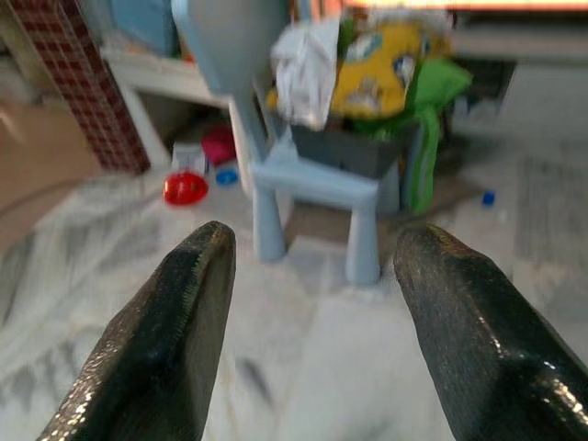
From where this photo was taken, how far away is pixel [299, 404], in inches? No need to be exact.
30 in
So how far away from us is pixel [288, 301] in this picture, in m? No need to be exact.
0.92 m
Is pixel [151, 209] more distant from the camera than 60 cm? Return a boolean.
true
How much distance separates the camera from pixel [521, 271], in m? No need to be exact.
0.93 m
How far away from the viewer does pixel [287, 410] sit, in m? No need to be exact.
0.76 m
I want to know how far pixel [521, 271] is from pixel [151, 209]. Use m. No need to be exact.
1.06 m
